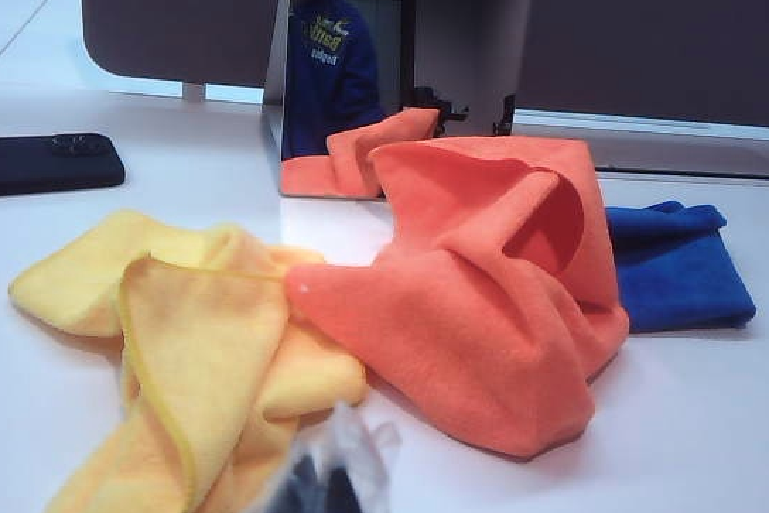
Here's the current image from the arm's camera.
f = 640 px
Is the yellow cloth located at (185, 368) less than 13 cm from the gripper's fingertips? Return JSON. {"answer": false}
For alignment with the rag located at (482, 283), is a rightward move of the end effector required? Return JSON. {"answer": true}
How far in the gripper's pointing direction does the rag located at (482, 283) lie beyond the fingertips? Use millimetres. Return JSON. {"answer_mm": 205}
